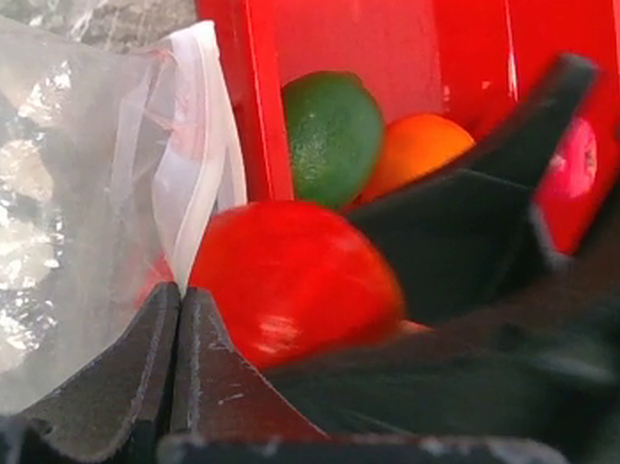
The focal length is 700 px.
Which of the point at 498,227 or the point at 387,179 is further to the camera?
the point at 387,179

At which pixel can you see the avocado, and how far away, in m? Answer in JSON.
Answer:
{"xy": [332, 133], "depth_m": 0.346}

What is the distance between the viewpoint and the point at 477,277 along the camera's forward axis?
0.239 meters

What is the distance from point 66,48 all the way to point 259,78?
0.102 m

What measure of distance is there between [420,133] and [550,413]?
27.1cm

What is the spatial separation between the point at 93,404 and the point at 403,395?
0.278 feet

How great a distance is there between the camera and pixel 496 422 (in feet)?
0.497

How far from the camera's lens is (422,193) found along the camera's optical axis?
228mm

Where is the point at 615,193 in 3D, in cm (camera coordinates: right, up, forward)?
(8.7, 1.1, 21.2)

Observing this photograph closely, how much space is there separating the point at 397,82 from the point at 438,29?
54 mm

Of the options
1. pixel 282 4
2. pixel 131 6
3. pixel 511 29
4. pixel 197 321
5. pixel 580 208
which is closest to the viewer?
pixel 197 321

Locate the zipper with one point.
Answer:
[208, 149]

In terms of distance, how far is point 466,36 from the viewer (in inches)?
19.27

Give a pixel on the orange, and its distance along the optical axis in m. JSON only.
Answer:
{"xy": [415, 151], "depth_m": 0.397}

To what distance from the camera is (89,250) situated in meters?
0.334

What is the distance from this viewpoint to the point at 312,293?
178 mm

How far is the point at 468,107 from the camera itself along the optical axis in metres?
0.492

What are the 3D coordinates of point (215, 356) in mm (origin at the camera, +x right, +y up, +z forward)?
(-14, -18, 101)

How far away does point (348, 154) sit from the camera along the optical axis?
35.1 centimetres

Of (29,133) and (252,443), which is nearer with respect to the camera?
(252,443)
